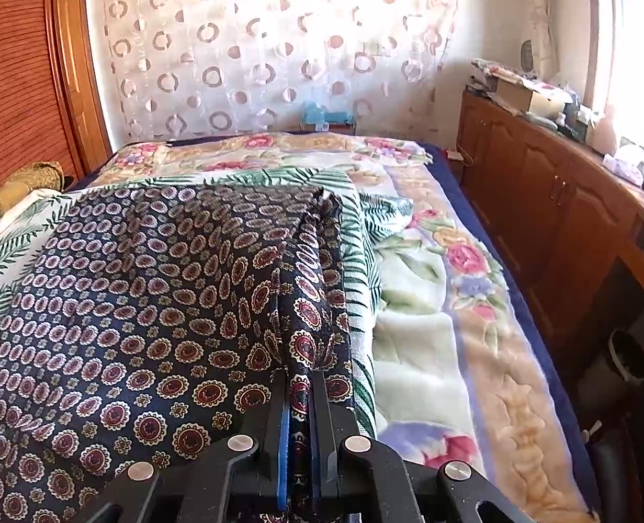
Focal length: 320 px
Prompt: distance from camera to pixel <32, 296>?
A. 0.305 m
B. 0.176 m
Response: B

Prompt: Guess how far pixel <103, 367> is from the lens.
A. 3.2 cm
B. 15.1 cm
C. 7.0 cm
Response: B

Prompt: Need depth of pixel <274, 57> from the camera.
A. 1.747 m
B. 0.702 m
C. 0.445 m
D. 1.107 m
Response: A

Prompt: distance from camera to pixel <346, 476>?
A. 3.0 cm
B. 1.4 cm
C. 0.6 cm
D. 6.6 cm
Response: D

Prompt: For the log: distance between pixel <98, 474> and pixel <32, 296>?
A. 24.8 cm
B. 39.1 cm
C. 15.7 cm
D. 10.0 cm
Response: C

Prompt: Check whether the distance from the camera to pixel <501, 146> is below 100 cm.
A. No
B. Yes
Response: A

